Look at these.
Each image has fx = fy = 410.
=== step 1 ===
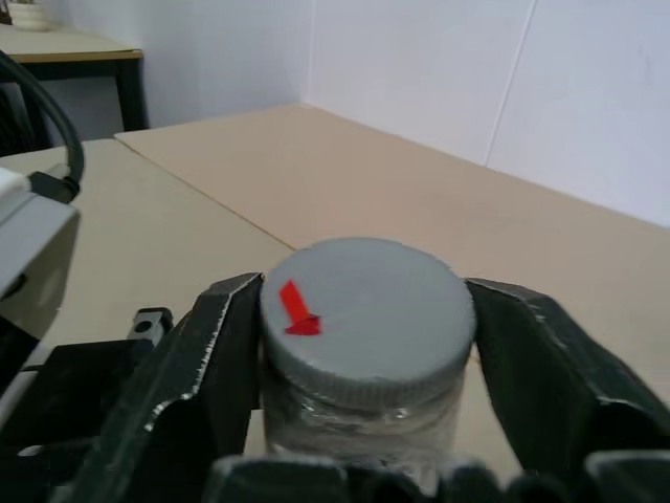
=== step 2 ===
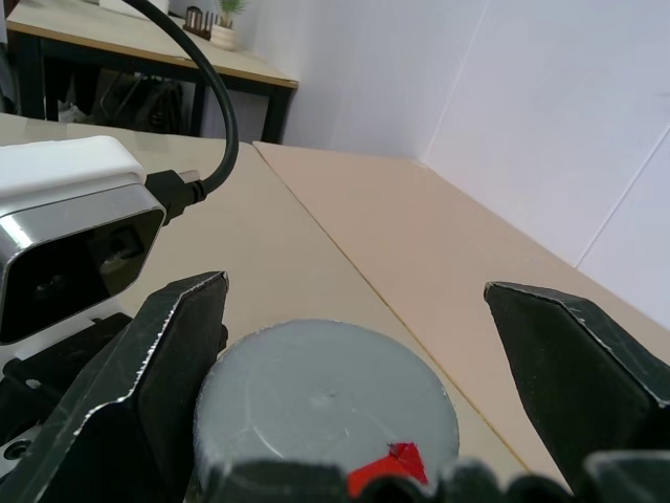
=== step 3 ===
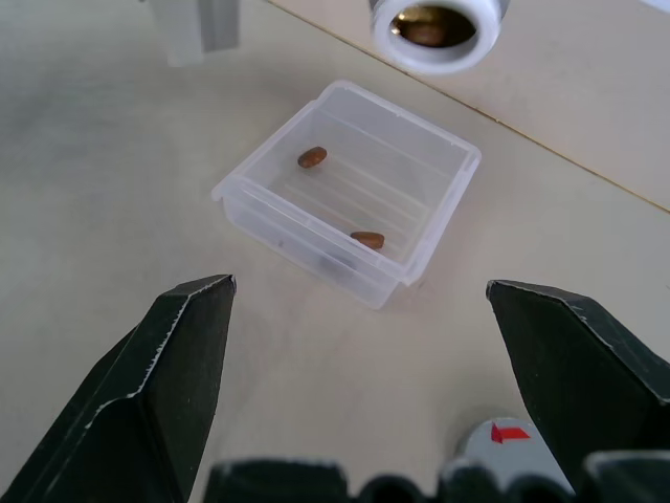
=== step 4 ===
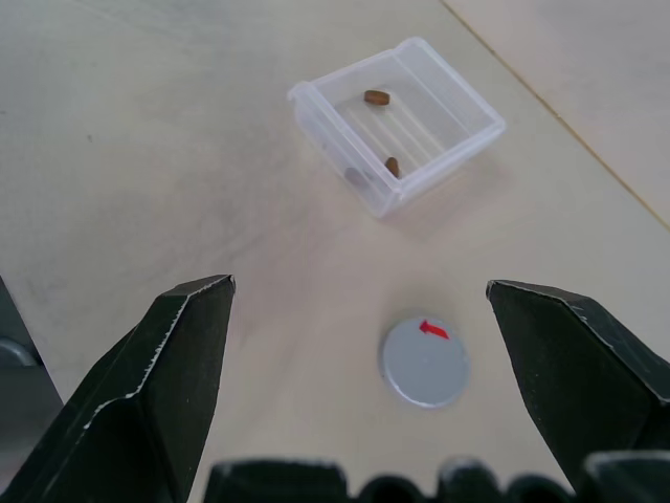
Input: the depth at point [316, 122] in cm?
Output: 26.0
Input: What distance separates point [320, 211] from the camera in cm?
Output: 26.1
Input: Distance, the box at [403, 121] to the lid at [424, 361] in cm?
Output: 17.6
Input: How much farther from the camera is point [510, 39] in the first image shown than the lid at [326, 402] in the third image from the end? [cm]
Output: 49.4
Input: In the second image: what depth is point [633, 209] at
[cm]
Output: 56.2
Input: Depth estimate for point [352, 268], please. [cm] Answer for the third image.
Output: 19.1
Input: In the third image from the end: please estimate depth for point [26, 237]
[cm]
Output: 9.1
